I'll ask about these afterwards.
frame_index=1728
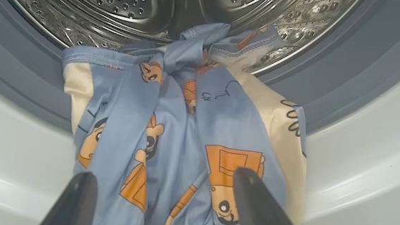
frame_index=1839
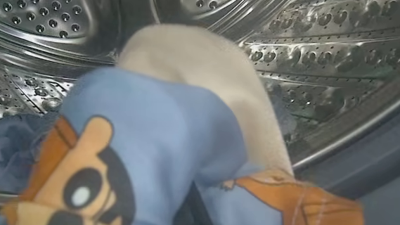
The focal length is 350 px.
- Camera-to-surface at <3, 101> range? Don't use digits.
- thirty-four centimetres
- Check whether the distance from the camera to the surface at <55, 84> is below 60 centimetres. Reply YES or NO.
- YES
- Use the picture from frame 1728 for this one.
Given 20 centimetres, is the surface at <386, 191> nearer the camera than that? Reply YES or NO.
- NO
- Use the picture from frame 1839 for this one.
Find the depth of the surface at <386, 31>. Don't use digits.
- thirty centimetres
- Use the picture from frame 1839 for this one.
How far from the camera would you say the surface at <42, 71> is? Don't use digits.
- forty centimetres
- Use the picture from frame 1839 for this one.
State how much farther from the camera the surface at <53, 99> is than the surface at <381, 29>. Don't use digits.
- eight centimetres
